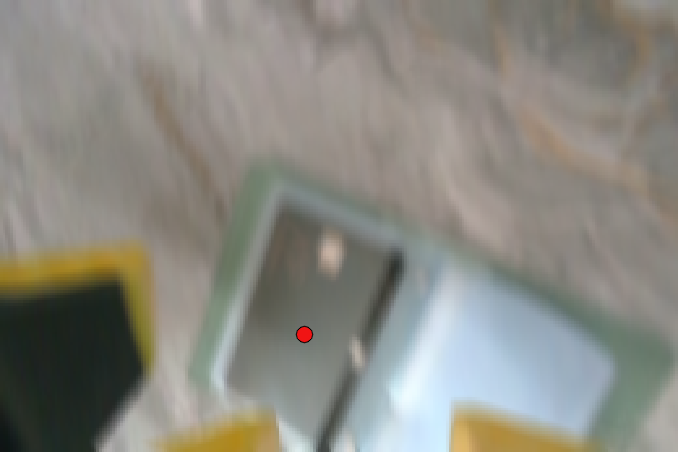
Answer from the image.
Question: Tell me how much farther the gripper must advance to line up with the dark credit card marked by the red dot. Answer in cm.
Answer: 7.8 centimetres.

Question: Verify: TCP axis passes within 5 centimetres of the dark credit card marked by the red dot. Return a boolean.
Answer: True

